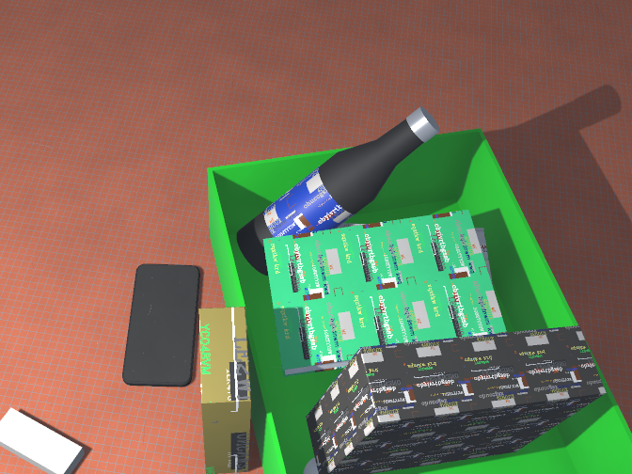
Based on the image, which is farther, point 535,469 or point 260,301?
point 260,301

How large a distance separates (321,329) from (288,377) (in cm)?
10.0

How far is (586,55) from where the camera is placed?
1.20 metres

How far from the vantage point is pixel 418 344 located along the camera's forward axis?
68.5cm

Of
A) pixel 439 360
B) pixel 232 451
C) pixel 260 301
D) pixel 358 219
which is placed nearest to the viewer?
pixel 439 360

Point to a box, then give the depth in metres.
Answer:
(450, 399), 0.667 metres

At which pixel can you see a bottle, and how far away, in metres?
(336, 188), 0.833 metres

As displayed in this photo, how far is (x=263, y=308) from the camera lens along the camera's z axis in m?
0.92

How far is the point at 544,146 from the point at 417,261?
13.77 inches

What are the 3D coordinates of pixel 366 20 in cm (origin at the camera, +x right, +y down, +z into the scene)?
(7.1, -30.5, 120.9)

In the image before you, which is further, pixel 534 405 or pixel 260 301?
pixel 260 301

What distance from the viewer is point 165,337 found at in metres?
0.88

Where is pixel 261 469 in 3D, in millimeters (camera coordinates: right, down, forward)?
(-52, 222, 817)

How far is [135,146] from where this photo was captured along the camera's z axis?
1.04 m

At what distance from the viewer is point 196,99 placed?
1.09 meters

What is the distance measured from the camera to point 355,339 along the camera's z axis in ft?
2.59

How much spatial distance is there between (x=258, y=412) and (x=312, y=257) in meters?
0.16

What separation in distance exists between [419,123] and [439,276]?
14.6cm

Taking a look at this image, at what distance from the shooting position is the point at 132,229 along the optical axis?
3.172 feet

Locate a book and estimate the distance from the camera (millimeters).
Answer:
[377, 289], 819 millimeters
